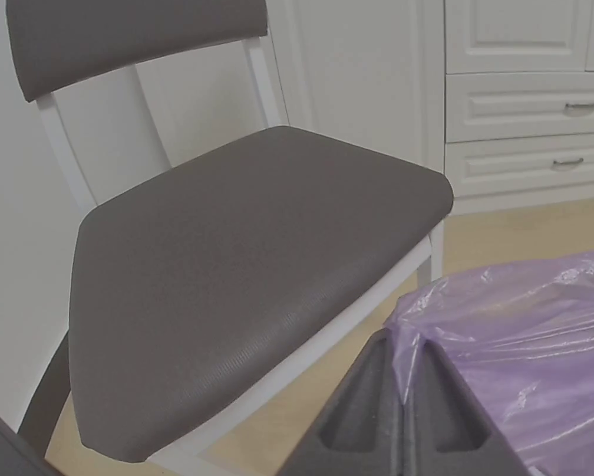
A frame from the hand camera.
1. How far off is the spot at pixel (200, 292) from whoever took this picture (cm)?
The spot at pixel (200, 292) sits about 25.1 centimetres away.
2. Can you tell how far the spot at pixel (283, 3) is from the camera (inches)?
Approximately 22.2 inches.
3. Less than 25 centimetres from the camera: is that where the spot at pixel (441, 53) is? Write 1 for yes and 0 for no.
0
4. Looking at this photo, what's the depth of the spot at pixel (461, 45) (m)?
I'd estimate 0.525 metres.
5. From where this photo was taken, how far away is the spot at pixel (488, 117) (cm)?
61.6 centimetres from the camera.
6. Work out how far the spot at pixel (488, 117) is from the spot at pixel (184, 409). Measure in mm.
It comes to 801 millimetres.
